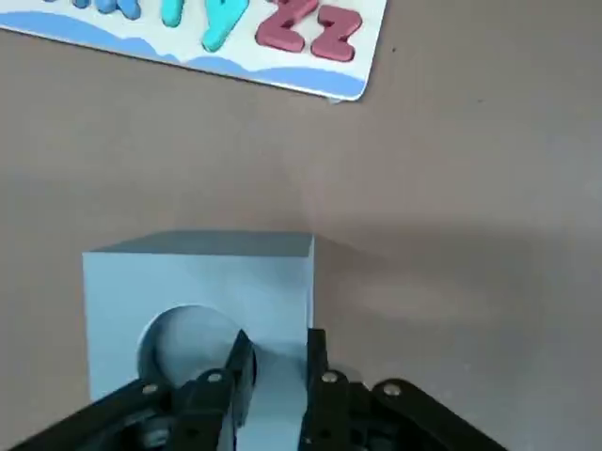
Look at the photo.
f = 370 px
> camera to the point at (316, 206) distance pls
(Unit: centimeters) Just the number.
21.5
> How much distance separates the camera from the point at (80, 46) (centimeters)? Just the number.
21.5
> Any idea how far the point at (547, 341) is from the point at (80, 46) (centimeters)? Just the number.
32.8
> I want to know how far the point at (547, 341) is from the camera. (Unit: centimeters) Just the number.
21.4
> Depth-wise, the point at (55, 252) or the point at (330, 57): which comes first?
point at (330, 57)
